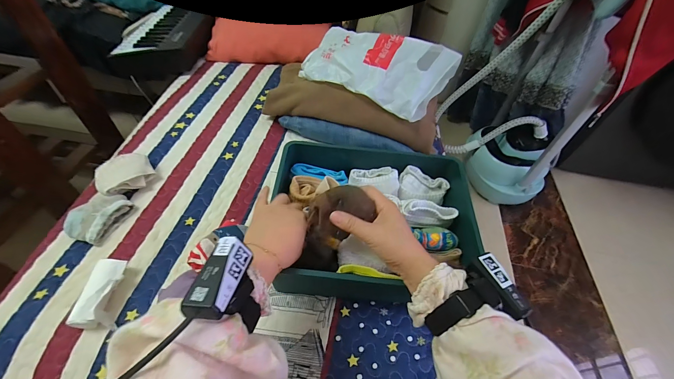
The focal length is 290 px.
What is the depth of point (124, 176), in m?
0.52
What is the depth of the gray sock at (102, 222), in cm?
49.2
